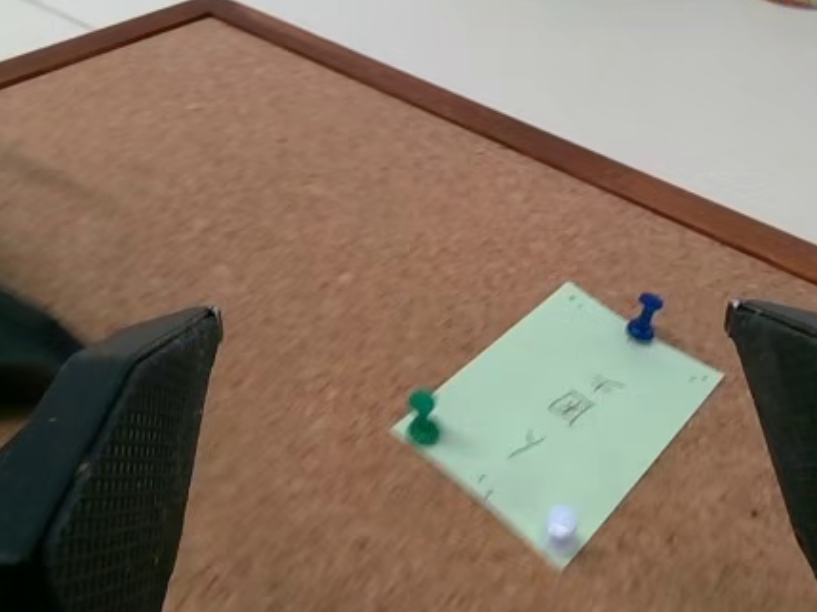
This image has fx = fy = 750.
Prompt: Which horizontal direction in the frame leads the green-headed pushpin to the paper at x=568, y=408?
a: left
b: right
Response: b

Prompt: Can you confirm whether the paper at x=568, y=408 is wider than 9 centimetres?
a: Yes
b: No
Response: b

